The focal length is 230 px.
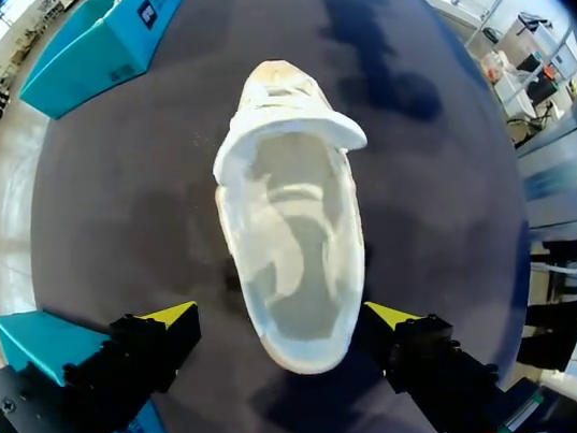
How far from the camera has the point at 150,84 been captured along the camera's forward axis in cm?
26.5

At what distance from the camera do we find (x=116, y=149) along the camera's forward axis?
25.0cm

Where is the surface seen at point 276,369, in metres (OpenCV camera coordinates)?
(-0.012, 0.170, 0.212)

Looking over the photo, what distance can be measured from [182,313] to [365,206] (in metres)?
0.205

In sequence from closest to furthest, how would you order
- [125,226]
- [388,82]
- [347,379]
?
[347,379] < [125,226] < [388,82]

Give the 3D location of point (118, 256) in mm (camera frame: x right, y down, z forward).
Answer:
(-217, 50, 229)

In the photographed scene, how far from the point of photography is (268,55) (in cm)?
26.6

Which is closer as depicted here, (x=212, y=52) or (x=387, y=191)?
(x=387, y=191)

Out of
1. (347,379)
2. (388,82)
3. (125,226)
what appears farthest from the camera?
(388,82)

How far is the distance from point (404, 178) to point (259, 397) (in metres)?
0.310

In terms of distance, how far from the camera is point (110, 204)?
239mm

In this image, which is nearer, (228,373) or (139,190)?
(228,373)

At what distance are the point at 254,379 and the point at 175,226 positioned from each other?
0.199 meters

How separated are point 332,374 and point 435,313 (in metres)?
0.143

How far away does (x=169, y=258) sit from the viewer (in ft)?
0.751

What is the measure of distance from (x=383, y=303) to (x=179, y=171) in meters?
0.275

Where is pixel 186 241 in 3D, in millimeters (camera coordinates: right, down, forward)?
(-112, 27, 232)

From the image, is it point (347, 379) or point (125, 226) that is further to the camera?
point (125, 226)

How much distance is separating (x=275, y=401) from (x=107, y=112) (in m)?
0.494

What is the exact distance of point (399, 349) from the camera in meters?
0.064

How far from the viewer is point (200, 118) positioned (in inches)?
9.92

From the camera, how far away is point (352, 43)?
0.270 m

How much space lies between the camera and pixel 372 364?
21.0 cm
